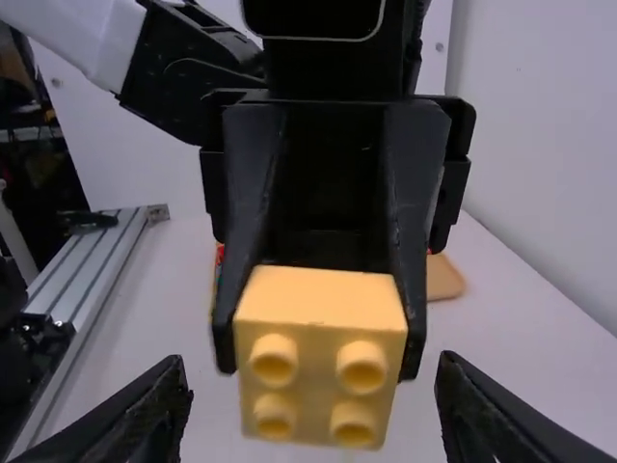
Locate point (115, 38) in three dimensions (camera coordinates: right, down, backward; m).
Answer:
(-0.095, -0.097, -0.184)

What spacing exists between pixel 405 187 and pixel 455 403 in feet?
0.167

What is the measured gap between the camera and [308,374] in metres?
0.070

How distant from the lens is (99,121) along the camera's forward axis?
76.1cm

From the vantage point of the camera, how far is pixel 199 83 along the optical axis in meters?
0.187

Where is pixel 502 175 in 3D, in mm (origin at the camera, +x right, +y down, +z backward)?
(355, -112, -691)

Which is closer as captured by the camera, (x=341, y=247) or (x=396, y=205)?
(x=396, y=205)

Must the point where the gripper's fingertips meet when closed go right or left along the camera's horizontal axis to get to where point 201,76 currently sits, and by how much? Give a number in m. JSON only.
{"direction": "left", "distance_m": 0.054}

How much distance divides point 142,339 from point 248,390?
506 millimetres

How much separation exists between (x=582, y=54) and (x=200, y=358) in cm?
64.1

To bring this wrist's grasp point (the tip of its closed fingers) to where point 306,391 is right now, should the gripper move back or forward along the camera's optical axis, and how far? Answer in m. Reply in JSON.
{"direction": "back", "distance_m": 0.024}

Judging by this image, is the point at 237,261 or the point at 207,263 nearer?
the point at 237,261

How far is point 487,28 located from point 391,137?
0.736m

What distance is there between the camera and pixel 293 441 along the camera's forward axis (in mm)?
77

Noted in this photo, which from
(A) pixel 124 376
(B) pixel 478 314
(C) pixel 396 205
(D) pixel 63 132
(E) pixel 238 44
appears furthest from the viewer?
(D) pixel 63 132

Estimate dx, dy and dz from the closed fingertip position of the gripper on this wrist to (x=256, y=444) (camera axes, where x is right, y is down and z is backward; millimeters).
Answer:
(-53, 172, -278)

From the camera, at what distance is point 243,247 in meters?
0.081

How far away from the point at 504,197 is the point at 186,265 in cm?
59.2

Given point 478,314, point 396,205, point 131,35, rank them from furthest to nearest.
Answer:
point 478,314 > point 131,35 > point 396,205

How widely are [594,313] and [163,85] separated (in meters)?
0.610

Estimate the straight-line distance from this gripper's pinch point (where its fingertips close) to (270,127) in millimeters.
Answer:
68

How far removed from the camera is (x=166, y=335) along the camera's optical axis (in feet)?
1.697

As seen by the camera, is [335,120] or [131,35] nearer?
[335,120]

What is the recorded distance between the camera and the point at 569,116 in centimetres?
53.1

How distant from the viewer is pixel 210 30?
192 mm

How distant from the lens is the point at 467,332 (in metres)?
0.486

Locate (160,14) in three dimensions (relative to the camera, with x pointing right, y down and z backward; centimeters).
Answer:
(-7.1, -10.5, -17.8)
